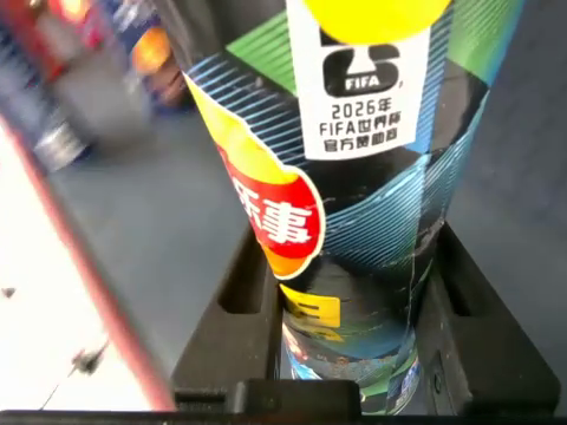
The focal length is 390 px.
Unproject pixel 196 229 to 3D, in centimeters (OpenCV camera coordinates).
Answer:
(-7.7, 1.6, 36.1)

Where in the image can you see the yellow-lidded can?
(346, 177)

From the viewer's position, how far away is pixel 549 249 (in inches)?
11.48

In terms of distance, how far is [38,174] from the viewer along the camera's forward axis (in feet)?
1.473

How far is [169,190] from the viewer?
0.400 metres

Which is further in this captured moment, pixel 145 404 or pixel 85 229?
pixel 85 229

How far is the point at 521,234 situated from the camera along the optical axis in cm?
30.5

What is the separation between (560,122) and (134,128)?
432 mm

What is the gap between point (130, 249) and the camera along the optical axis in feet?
1.168

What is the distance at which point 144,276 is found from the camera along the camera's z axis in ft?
1.098

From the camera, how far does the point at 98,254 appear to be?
1.176ft

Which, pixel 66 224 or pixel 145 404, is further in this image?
pixel 66 224

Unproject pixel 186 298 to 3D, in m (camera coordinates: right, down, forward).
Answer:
(-0.075, 0.068, 0.314)

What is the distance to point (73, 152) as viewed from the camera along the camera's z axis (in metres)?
0.438

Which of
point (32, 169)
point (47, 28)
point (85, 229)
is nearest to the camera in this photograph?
point (85, 229)

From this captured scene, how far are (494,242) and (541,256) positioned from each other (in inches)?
1.36

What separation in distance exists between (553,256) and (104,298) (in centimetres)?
35.6

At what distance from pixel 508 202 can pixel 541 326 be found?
0.112 m
